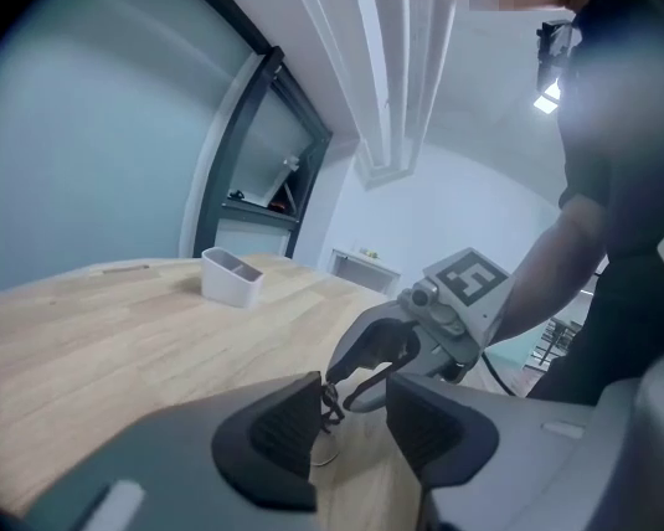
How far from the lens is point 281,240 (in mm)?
1716

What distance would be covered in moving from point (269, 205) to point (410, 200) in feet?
6.234

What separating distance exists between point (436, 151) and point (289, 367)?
3.223m

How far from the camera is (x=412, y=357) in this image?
0.148 metres

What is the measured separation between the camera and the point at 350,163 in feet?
5.265

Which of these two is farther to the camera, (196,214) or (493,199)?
(493,199)

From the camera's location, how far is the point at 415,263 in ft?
8.332

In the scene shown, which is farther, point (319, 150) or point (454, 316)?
point (319, 150)

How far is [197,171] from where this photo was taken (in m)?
0.781

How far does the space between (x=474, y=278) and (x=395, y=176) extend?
2862 mm

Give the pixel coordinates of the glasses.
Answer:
[329,405]

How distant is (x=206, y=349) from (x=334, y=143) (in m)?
1.903

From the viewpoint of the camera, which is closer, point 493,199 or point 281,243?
point 281,243

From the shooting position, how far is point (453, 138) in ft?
7.316

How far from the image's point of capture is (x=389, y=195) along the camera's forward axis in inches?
102.72

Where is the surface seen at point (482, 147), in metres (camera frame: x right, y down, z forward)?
(2.202, -1.881, 2.093)

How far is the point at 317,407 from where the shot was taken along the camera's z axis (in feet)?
0.289

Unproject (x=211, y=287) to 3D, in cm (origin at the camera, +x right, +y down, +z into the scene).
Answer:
(-25.1, 4.1, 35.9)
